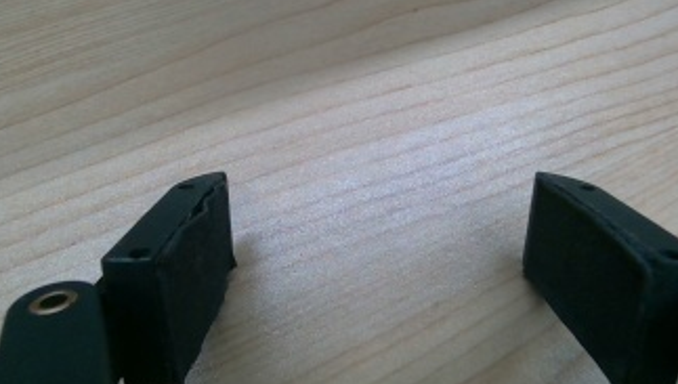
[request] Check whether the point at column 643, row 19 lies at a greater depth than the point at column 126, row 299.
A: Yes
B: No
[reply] A
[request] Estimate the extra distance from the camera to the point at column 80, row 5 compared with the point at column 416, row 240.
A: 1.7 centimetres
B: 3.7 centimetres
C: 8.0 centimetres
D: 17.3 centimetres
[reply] B
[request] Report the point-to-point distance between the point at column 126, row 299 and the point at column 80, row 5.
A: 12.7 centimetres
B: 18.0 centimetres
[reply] A
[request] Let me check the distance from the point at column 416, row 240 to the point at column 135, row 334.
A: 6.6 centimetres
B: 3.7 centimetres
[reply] A
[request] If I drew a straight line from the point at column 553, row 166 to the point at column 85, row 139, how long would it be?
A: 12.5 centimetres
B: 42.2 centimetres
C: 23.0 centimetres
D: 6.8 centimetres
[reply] A
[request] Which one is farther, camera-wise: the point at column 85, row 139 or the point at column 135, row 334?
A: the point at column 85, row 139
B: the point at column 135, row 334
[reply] A
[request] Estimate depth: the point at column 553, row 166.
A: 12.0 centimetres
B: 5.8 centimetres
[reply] A
